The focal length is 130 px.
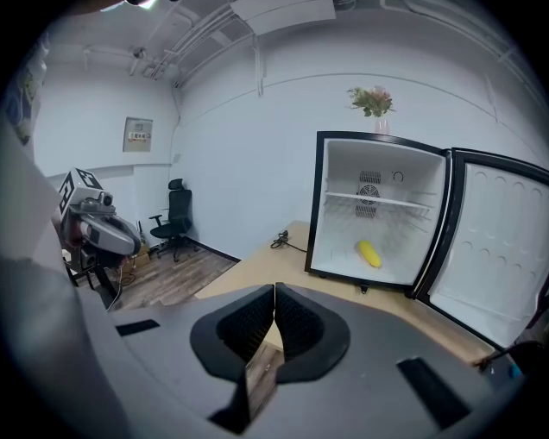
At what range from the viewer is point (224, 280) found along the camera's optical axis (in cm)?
42.0

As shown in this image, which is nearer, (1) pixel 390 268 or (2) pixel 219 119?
(1) pixel 390 268

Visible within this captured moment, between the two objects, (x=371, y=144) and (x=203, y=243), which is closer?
(x=371, y=144)

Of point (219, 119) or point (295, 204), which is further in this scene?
point (219, 119)

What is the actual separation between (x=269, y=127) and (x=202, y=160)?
1.07m

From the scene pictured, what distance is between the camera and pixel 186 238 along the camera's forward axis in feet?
7.14

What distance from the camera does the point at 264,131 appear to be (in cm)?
112.1

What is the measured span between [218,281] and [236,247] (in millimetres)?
1283

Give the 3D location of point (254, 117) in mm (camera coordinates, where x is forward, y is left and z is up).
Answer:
(1129, 210, 1046)

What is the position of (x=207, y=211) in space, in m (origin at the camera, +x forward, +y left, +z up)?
(1.742, 0.955, 0.110)

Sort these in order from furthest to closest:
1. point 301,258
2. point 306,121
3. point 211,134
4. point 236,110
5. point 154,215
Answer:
point 154,215 > point 211,134 > point 236,110 > point 306,121 > point 301,258

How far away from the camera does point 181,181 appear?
1.81 m

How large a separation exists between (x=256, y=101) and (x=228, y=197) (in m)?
1.12

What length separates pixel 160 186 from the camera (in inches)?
71.07

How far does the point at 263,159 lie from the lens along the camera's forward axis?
119.2cm

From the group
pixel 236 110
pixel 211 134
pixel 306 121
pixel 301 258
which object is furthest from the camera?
pixel 211 134

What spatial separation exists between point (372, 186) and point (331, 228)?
252mm

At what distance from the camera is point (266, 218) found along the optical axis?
1.33 meters

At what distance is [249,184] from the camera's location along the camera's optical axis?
4.359 feet

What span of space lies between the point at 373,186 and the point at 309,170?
662 mm

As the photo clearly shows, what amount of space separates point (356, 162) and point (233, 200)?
1.31m

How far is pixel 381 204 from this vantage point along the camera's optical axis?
0.45 metres

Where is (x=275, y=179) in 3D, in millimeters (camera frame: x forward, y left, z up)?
(1188, -12, 372)
